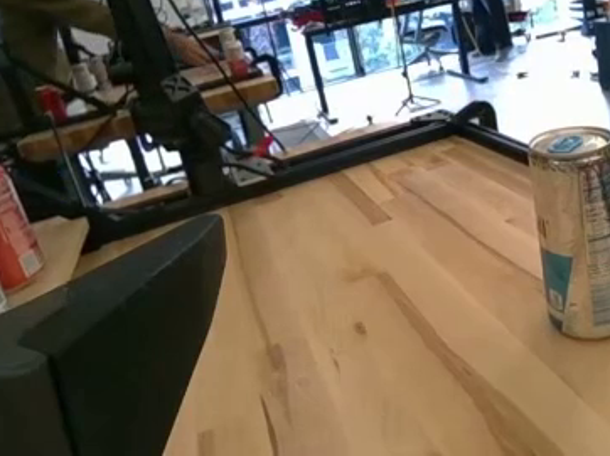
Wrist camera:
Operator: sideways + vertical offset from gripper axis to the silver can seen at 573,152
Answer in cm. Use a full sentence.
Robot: To center the silver can seen at 573,152 on the tool axis, the gripper moves 10.4 cm to the right and 5.7 cm down.
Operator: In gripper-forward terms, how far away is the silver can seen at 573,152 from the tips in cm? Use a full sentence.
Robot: Only counting the approach direction, the silver can seen at 573,152 is forward of the fingertip plane by 20.9 cm.
